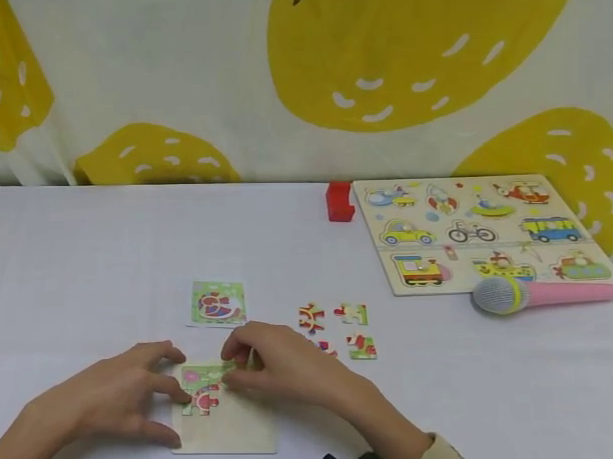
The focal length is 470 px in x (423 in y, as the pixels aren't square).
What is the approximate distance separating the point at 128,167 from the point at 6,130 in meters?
0.182

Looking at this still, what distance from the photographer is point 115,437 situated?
1.311 ft

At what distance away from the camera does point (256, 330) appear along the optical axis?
1.589 feet

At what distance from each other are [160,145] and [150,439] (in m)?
0.444

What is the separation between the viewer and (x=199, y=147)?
67.8cm

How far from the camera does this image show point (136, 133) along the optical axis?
2.080 ft

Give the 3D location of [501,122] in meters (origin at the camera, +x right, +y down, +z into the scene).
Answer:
(0.254, -0.161, 0.738)

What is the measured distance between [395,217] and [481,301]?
17.0 cm

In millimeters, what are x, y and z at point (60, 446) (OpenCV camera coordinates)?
(-211, 213, 365)

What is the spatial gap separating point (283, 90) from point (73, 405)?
46.9 centimetres

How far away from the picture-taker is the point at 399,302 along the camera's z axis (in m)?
0.641

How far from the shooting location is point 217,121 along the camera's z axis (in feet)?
2.090

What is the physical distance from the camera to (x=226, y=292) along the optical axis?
59.7 centimetres

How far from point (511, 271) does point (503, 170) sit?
20.8cm

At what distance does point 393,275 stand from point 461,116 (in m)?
0.260

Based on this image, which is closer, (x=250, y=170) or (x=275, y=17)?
(x=275, y=17)

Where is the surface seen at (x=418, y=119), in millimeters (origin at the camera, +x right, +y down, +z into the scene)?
(144, -166, 708)

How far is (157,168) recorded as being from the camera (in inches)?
27.97

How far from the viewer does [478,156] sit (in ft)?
2.610
